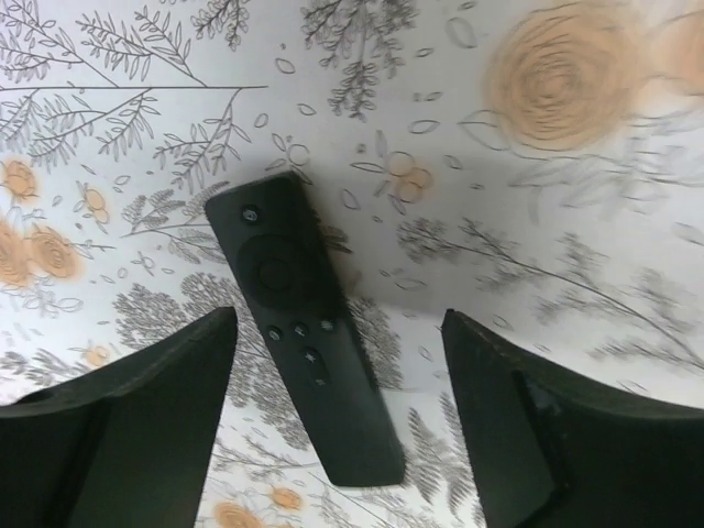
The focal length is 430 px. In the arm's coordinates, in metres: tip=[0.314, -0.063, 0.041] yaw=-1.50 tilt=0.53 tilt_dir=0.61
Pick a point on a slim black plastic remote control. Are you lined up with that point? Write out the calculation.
Slim black plastic remote control: pixel (303, 330)
Spot straight below the gripper: (357, 289)
Error right in the image ≈ -0.019 m
Error up in the image ≈ -0.016 m
Image right, in the arm's axes = (cos(yaw), sin(yaw)) = (cos(-1.50), sin(-1.50)) = (0.071, -0.997)
Image up, in the arm's axes = (-sin(yaw), cos(yaw)) = (0.997, 0.071)
Move = error right * image right + error up * image up = -0.019 * (0.071, -0.997) + (-0.016) * (0.997, 0.071) = (-0.017, 0.018) m
New position = tip + move = (0.314, -0.063) + (-0.017, 0.018) = (0.297, -0.045) m
Length of the move = sqrt((-0.017)^2 + 0.018^2) = 0.025 m
Lined up (within 0.02 m)? 0.025 >= 0.02, so no
